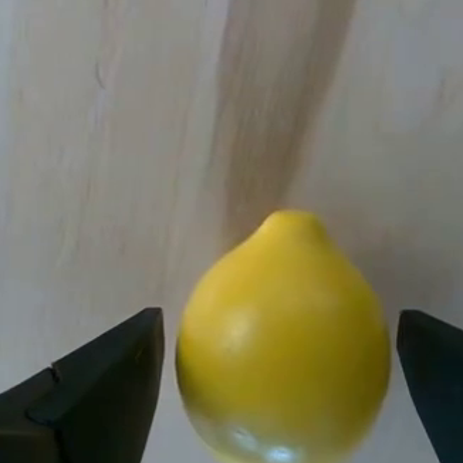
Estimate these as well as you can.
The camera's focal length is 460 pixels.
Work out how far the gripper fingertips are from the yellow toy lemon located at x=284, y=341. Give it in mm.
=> My estimate: 31 mm.
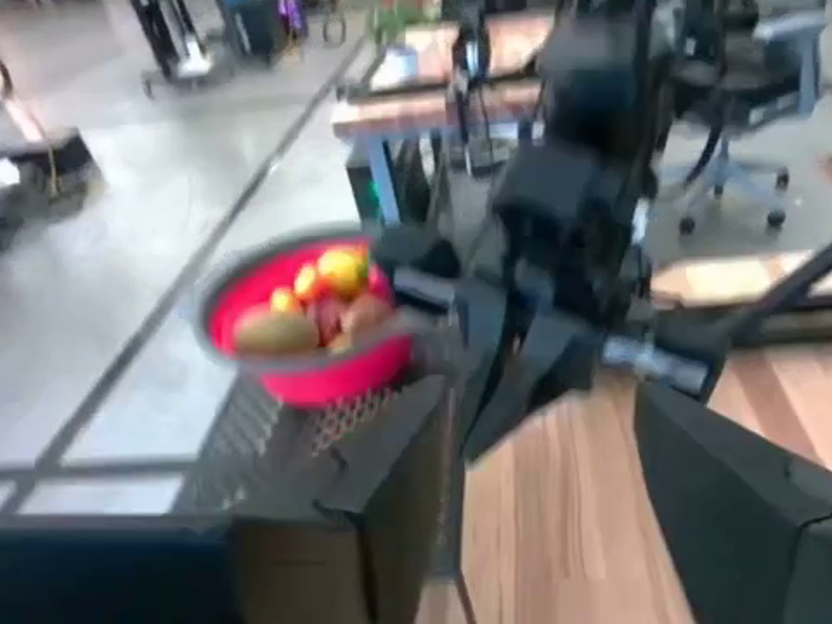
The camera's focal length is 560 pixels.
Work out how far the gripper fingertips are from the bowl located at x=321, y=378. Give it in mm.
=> My estimate: 360 mm.
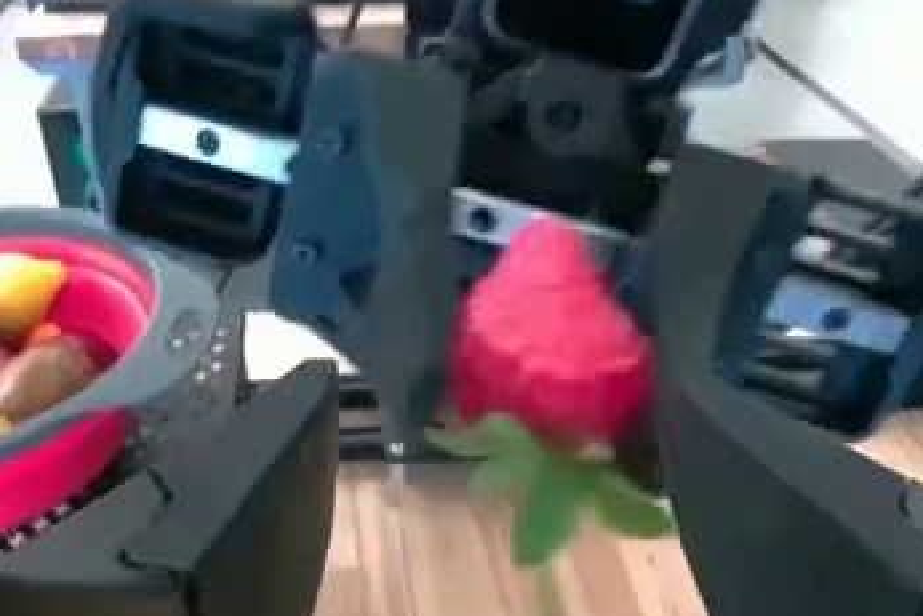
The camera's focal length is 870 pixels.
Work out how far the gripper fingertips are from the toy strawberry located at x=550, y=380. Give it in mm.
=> My estimate: 14 mm.
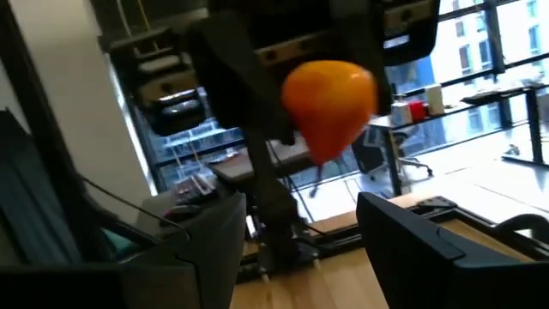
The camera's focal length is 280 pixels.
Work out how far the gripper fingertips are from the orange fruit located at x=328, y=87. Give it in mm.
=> My estimate: 45 mm.
